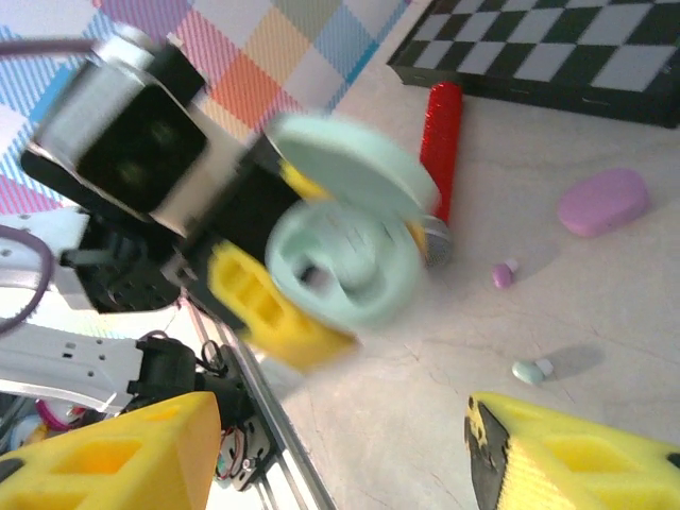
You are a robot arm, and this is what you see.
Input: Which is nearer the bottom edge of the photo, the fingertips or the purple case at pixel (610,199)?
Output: The fingertips
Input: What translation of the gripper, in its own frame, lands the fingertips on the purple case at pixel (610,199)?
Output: Right 20.1 centimetres, down 2.5 centimetres, forward 22.6 centimetres
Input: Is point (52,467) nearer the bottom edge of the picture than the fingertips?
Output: Yes
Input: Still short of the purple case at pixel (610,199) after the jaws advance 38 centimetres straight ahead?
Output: No
